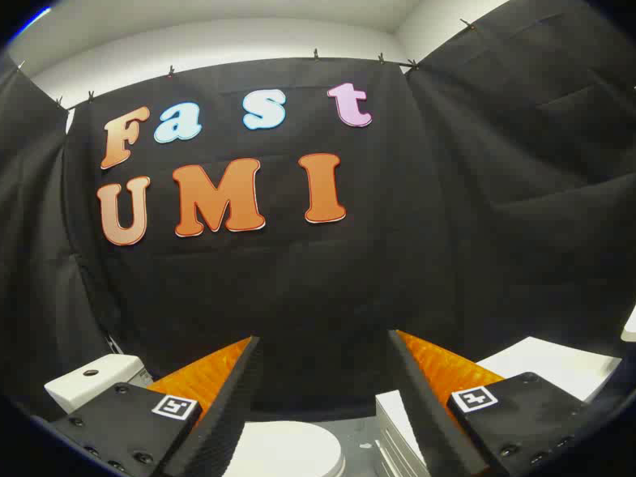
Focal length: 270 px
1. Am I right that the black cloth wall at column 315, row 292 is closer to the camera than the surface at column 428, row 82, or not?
Yes.
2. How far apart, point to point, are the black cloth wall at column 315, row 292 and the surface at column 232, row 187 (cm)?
61.9 centimetres.
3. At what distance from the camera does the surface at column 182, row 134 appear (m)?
1.081 metres.
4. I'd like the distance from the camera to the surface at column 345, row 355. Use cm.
107.5 centimetres.
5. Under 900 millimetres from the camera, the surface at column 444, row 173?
No.
